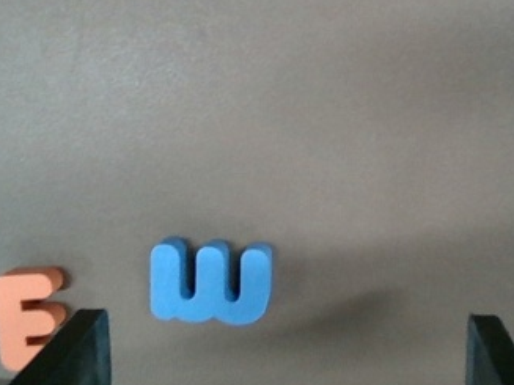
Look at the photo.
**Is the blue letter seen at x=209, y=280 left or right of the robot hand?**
left

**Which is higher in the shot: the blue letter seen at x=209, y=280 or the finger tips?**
the blue letter seen at x=209, y=280

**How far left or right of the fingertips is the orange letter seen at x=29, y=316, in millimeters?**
left 84 millimeters

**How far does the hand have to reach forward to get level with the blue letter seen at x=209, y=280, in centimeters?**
around 2.2 centimeters

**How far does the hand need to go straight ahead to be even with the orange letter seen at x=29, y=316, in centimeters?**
around 2.7 centimeters

